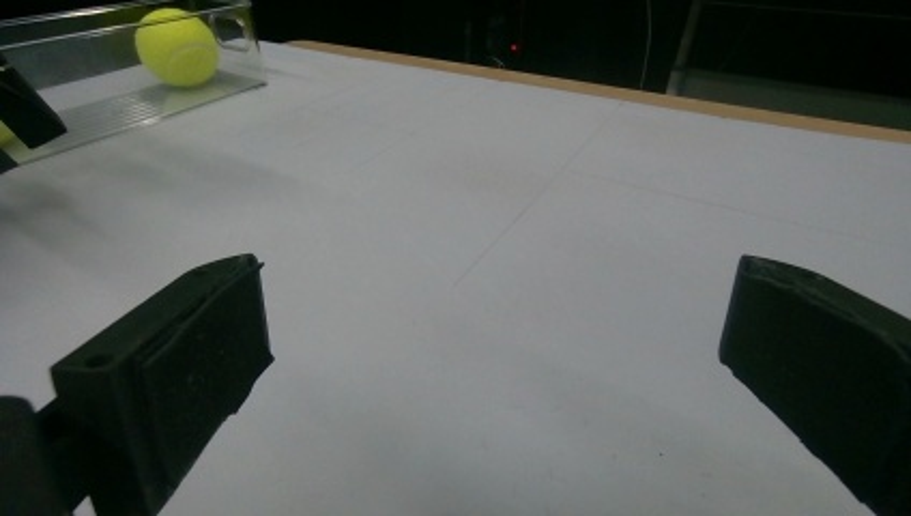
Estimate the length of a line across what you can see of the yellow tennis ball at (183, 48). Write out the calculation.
Actual size ~ 6.2 cm
Edges: (136, 48), (215, 48)
Size in the image = 215 - 136 = 79 px
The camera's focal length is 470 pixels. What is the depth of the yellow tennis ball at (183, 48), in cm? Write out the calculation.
Depth = focal length * actual size / size in the image = 470 * 6.2 / 79 = 36.9 cm
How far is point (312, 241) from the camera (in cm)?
24.3
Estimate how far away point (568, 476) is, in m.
0.142
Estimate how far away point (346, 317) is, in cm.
19.9
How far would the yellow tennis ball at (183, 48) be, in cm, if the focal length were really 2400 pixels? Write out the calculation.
Depth = focal length * actual size / size in the image = 2400 * 6.2 / 79 = 188.4 cm
